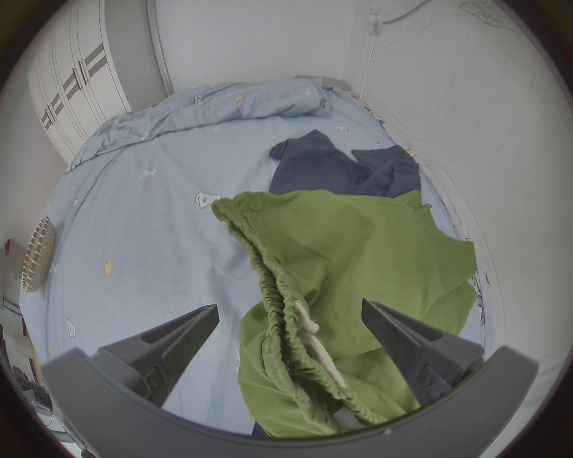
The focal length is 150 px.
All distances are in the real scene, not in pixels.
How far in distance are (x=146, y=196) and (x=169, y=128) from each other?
316mm

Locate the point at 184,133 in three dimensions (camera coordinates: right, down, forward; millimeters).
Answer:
(-320, -304, 388)

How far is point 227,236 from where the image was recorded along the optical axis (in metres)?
0.218

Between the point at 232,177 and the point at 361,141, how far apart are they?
36.2 centimetres

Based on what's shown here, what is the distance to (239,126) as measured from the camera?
395 mm

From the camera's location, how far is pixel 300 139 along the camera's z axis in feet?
1.133

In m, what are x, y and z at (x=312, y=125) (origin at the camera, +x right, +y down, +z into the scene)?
(0.077, -0.302, 0.396)

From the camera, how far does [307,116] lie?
0.432 meters

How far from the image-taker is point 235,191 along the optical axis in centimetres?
26.1

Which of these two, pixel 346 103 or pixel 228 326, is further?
pixel 346 103

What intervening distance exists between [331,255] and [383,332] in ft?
0.374

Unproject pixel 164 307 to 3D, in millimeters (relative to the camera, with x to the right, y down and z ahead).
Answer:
(-162, 105, 161)

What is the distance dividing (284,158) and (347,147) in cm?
19.1

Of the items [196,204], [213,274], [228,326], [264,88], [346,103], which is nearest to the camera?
[228,326]

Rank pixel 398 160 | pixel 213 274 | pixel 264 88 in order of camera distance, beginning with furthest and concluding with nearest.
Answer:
pixel 264 88 → pixel 398 160 → pixel 213 274

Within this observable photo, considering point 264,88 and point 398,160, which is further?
point 264,88

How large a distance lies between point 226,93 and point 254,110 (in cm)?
16.4

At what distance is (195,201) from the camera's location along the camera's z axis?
0.250m

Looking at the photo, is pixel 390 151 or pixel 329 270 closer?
pixel 329 270

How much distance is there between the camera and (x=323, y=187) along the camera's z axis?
0.847 ft

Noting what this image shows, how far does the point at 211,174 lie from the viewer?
28.4 cm

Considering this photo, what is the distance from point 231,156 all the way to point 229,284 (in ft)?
0.886

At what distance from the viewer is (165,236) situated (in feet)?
0.699
